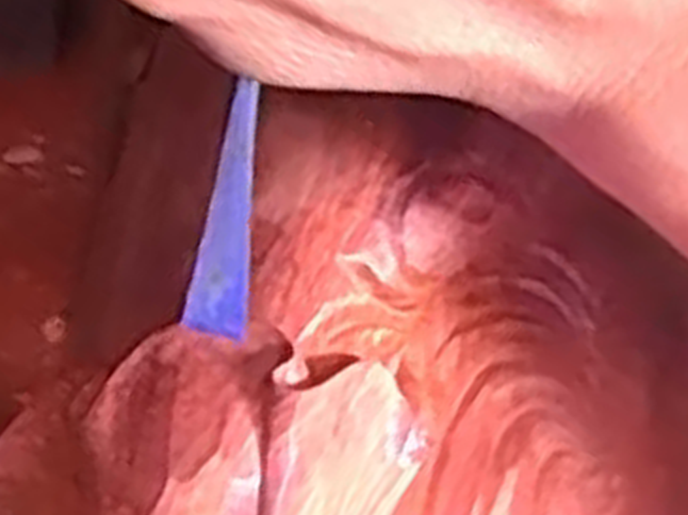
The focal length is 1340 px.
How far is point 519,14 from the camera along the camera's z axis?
0.16 m

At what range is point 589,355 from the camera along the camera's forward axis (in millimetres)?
252

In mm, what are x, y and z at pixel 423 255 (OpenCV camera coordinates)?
(13, 0, 221)

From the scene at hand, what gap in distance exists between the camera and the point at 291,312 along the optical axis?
0.674ft

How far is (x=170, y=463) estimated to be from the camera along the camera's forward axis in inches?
7.70

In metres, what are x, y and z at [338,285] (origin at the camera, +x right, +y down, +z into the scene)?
(-0.001, 0.004, 0.210)

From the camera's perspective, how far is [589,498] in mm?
241

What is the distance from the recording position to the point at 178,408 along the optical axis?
198mm

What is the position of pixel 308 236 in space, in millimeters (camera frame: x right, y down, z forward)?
(-6, -3, 211)

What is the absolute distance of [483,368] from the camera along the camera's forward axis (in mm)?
234

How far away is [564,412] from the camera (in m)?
0.24

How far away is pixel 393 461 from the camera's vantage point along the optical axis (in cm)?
21.0
